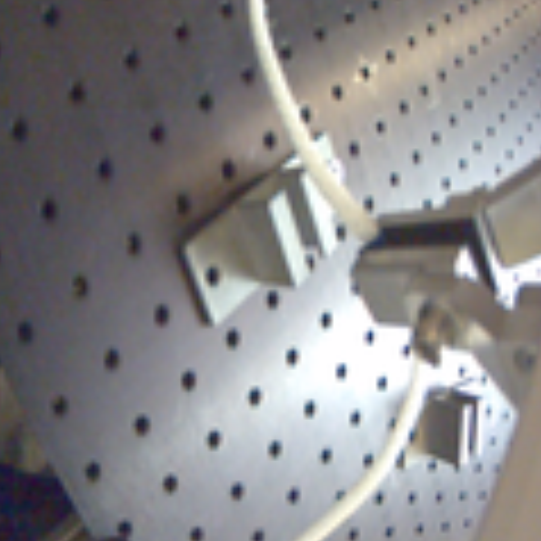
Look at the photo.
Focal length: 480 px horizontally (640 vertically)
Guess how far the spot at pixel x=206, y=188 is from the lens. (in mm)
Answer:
Somewhere near 199 millimeters.
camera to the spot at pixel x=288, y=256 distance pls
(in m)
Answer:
That's 0.189 meters.
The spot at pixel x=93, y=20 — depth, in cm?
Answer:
I'd say 16.6 centimeters.
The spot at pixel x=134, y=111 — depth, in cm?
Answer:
Estimated at 17.8 centimeters.
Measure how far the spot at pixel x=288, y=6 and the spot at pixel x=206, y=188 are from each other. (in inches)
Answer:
About 3.2 inches, straight-line.
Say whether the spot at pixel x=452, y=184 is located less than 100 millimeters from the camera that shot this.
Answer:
No.
